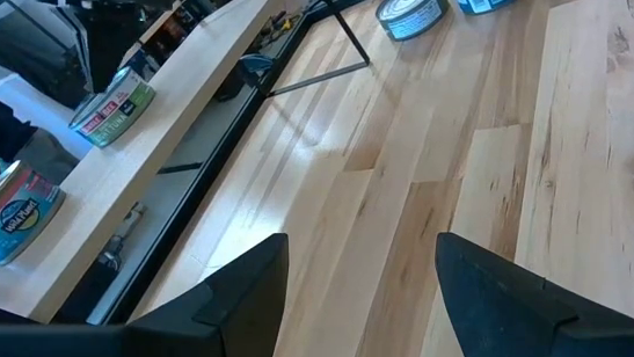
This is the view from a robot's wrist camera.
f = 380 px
- Relative to the surface at (633,284), how far back does the surface at (582,31) sit? Answer in cm. Tell me briefly.
- 12.0 centimetres behind.
- Of the surface at (387,23) and the surface at (531,298), which has the smaller depth? Tell me briefly.
- It's the surface at (531,298).
- The surface at (348,198) — depth? Answer in cm. Tell me briefly.
- I'd estimate 34.1 centimetres.
- What is the Euclidean distance between the surface at (387,23) and the surface at (57,238)? Answer in cm. Tell me briefly.
- Roughly 40.4 centimetres.
- The surface at (362,168) closer than the surface at (57,238)?
- no
- Find the distance between the surface at (362,168) and the surface at (348,198). Answer in cm. Tell me briefly.
- roughly 3.5 centimetres
